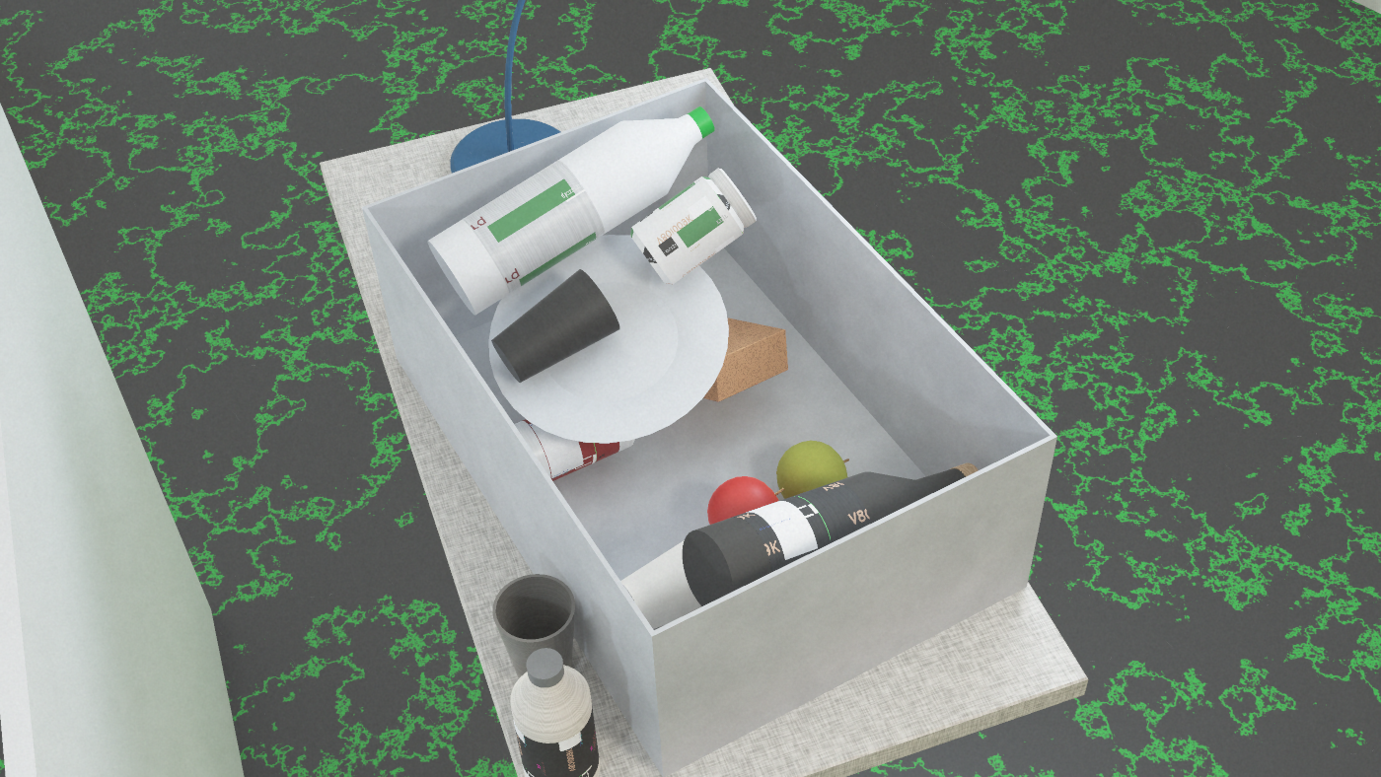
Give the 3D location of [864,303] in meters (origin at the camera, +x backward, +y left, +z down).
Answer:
(-1.656, -0.173, -0.085)

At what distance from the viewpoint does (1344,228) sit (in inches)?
122.31

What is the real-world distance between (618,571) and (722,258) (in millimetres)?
455

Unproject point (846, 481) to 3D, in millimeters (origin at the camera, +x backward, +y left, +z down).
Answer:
(-1475, -139, 83)

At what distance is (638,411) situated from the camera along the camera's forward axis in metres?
1.63

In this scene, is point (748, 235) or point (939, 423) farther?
point (748, 235)

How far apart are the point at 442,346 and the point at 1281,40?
2525 millimetres

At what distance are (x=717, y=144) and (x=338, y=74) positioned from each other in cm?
190.6

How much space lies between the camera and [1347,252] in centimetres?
306.1

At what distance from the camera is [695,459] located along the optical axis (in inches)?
67.42

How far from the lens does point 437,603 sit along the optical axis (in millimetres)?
2586

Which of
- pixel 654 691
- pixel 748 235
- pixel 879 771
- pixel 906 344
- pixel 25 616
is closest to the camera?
pixel 25 616

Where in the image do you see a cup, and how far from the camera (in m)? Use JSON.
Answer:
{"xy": [535, 618], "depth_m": 1.538}

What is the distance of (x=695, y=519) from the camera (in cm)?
165.9

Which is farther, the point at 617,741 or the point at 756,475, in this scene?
the point at 756,475

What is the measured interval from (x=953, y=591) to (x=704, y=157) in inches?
23.80

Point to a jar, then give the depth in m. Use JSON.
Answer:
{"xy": [692, 226], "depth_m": 1.636}

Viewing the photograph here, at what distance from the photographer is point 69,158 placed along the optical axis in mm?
3357

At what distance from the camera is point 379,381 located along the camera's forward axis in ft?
9.56
